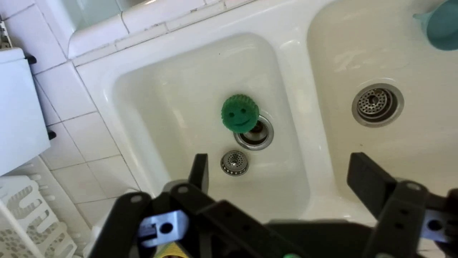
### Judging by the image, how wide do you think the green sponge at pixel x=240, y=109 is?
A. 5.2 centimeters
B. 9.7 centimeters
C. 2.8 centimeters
B.

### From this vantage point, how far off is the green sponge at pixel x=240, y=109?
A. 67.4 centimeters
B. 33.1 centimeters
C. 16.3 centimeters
A.

